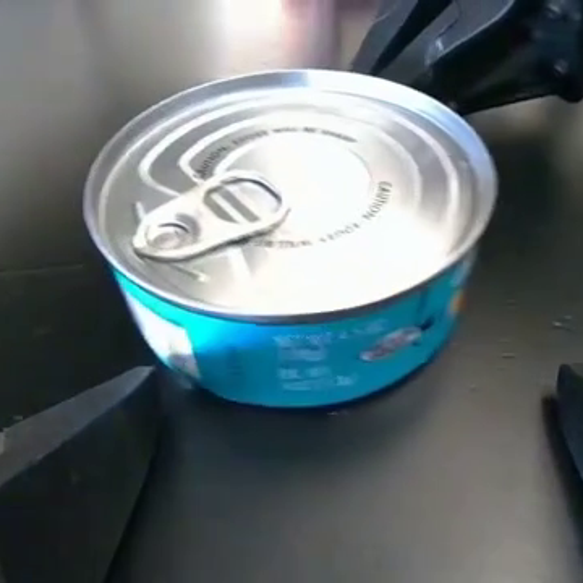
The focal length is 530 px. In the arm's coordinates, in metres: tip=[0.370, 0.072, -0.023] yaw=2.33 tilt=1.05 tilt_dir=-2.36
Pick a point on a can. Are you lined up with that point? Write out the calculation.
Can: pixel (292, 243)
Spot straight below the gripper: (360, 387)
Error right in the picture ≈ -0.013 m
Error up in the picture ≈ 0.014 m
Picture right, in the arm's axes = (cos(yaw), sin(yaw)) = (cos(2.33), sin(2.33)) = (-0.688, 0.725)
Picture up, in the arm's axes = (-sin(yaw), cos(yaw)) = (-0.725, -0.688)
Move = error right · picture right + error up · picture up = -0.013 · (-0.688, 0.725) + 0.014 · (-0.725, -0.688) = (-0.001, -0.019) m
Target = tip + move = (0.370, 0.072) + (-0.001, -0.019) = (0.369, 0.053) m
Length of the move = √((-0.001)² + (-0.019)²) = 0.019 m
Lined up (within 0.02 m)? 0.019 < 0.02, so yes
